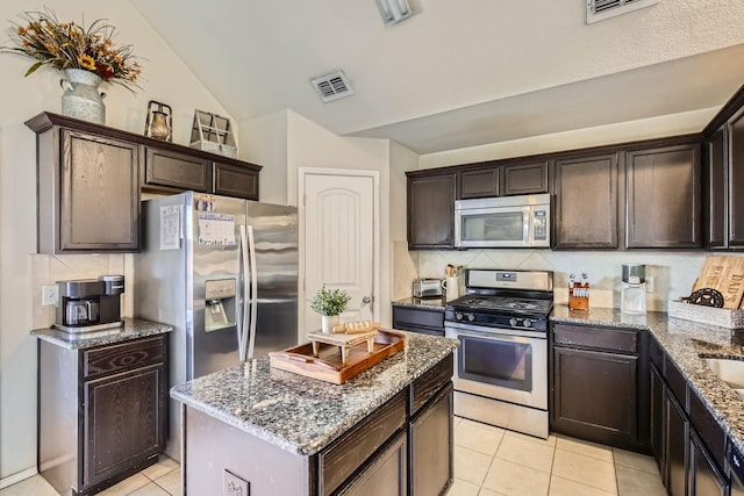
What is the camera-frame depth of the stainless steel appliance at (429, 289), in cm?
374.4
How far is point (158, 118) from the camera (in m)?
2.787
